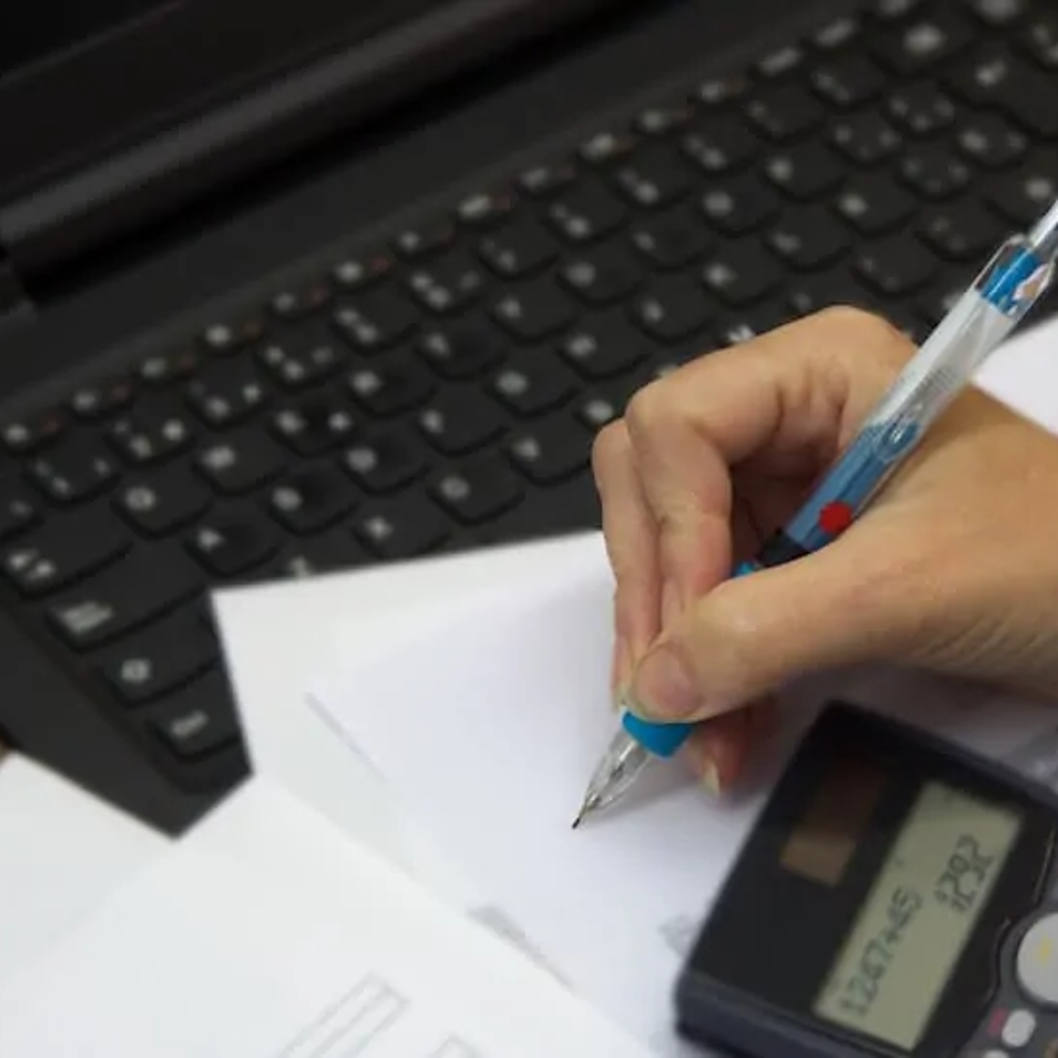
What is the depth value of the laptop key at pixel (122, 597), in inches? 24.0 in
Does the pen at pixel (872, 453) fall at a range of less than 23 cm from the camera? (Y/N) N
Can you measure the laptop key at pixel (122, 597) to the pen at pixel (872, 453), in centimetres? 15.8 cm
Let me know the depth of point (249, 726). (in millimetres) 593 mm
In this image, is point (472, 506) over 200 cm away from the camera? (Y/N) N
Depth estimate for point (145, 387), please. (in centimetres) 64.8 cm
